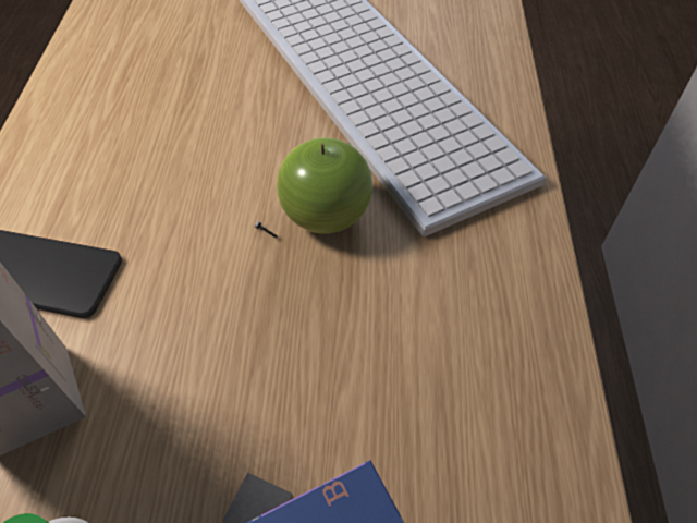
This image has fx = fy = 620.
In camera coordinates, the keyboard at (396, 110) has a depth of 24.7 in.
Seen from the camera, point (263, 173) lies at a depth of 23.6 in.
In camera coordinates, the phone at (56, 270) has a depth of 20.5 in.
